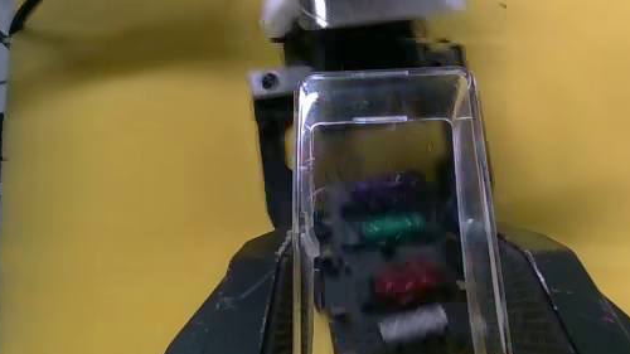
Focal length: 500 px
The physical length of the red fuse located at [411, 280] comes to roughly 1.4 centimeters.
Along the camera's viewing axis, the green fuse located at [397, 226] is 10.3 centimeters out.
